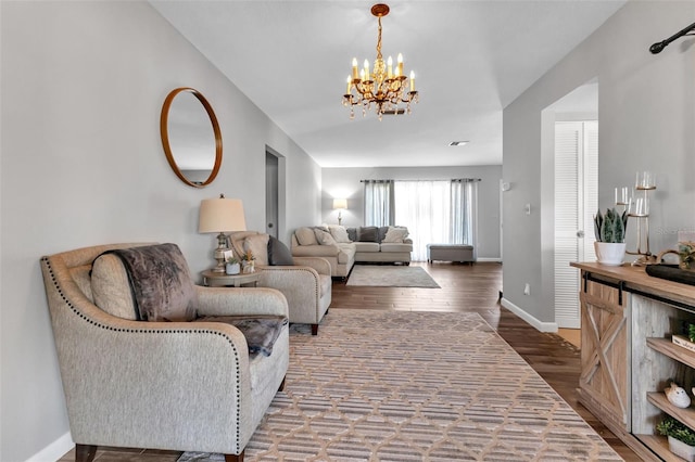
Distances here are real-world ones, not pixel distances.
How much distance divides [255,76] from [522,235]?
329 cm

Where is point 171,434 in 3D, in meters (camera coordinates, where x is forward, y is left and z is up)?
(1.37, 0.74, -0.85)

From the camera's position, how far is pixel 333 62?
2945mm

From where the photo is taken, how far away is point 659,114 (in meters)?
1.86

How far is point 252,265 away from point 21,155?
166cm

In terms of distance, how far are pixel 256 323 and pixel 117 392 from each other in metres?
0.66

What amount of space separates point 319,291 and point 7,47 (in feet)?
8.22

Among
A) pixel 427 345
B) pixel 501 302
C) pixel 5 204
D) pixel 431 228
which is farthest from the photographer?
pixel 431 228

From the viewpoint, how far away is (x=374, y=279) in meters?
5.99

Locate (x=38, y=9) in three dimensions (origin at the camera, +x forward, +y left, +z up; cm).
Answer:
(144, 136, 98)

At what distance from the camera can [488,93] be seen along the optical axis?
3.69 metres

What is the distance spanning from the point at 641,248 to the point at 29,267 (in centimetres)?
322

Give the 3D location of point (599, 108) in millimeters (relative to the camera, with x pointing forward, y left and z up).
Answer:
(2410, -1859, 900)

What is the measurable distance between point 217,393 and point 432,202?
26.6ft

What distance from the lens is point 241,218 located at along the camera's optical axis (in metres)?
2.71

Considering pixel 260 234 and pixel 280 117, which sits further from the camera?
pixel 280 117

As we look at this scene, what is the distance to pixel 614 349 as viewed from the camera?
1.71 meters

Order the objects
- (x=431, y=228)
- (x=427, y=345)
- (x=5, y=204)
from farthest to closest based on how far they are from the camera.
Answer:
(x=431, y=228)
(x=427, y=345)
(x=5, y=204)

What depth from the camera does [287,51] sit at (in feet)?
8.98

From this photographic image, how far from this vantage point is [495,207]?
28.4 feet

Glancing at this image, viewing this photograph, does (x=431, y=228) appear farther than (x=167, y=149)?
Yes

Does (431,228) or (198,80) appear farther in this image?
(431,228)

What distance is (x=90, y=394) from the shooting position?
54.7 inches
